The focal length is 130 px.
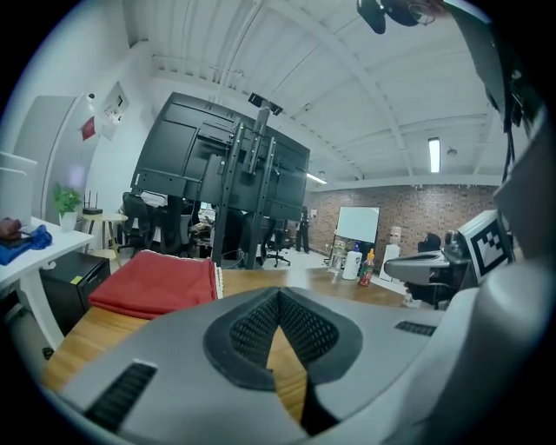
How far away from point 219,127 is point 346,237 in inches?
154.49

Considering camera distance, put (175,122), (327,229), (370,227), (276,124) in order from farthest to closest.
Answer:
1. (327,229)
2. (370,227)
3. (276,124)
4. (175,122)

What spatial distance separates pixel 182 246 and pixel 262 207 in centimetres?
132.3

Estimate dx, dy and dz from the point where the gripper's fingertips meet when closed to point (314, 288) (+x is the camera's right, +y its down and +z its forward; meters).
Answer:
(0.135, 0.217, 0.364)

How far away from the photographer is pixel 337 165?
3801mm

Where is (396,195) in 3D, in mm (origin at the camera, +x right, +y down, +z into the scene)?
(3415, -729, 3032)

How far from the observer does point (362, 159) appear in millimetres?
3131

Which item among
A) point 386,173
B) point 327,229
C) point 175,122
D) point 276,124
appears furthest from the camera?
point 327,229

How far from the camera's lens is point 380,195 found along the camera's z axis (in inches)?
135.15

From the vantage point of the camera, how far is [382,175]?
3552 mm

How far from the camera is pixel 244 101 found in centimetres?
177.0

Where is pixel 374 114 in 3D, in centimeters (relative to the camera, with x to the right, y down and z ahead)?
(165.1, -182.0, 158.7)

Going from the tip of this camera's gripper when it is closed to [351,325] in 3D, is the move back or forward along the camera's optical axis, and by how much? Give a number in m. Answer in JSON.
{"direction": "back", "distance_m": 0.063}

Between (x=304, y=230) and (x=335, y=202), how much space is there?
1.607 m

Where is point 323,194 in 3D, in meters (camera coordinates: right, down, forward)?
(1.901, -1.099, 5.334)

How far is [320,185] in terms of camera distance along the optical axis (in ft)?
17.675

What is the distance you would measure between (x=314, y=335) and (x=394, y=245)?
3.932 m

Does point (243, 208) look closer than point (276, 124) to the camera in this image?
Yes

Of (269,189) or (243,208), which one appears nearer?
(243,208)

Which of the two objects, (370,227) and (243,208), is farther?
(370,227)

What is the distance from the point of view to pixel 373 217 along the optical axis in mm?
2981

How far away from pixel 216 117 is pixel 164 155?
1.357 ft

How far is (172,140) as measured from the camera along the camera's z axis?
585 mm

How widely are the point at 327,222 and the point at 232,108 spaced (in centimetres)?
462.3

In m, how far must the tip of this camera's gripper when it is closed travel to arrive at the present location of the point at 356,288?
0.593

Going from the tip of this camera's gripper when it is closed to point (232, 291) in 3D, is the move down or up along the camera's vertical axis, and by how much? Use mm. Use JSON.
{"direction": "down", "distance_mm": 166}

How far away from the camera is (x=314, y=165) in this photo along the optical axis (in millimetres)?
4179
